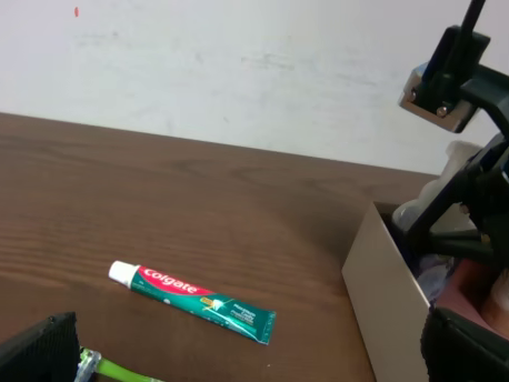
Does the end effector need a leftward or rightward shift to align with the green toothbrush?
Confirmed: left.
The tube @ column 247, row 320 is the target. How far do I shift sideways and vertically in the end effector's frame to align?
The gripper should go 0.003 m right and 0.147 m down.
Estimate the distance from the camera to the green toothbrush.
Roughly 0.240 m from the viewpoint.
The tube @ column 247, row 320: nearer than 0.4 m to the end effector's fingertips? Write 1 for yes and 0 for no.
1
